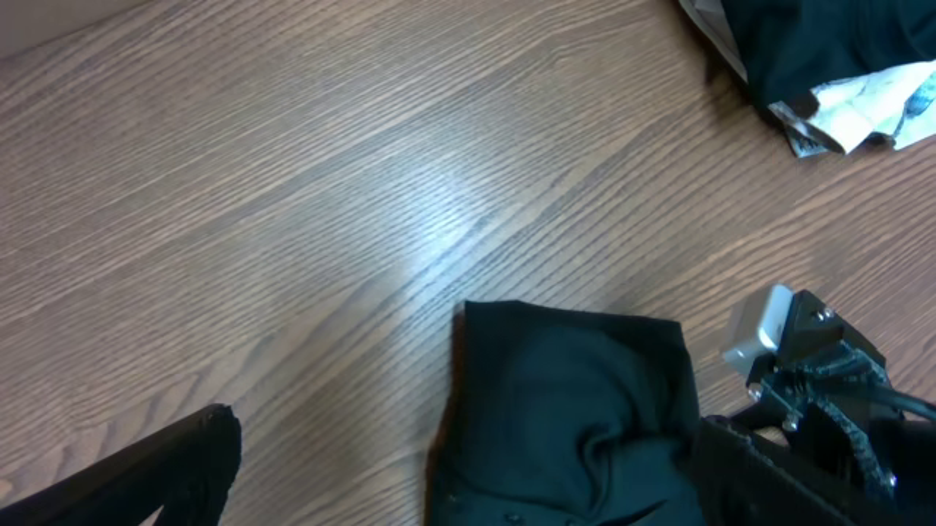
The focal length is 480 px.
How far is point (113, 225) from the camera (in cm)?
32.7
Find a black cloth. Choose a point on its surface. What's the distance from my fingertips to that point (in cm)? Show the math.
Where the fingertips would meet: pixel (465, 432), depth ≈ 9.5 cm
Black cloth: pixel (566, 444), depth ≈ 28.7 cm
Forward = object depth - fingertip depth = 28.7 - 9.5 = 19.2 cm
Right of the fingertips ≈ 5.9 cm
Down from the fingertips ≈ 7.6 cm
Straight-line distance = √(forward² + right² + down²) = √(19.2² + 5.9² + 7.6²) = 21.5 cm
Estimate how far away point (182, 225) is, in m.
0.334
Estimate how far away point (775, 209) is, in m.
0.404
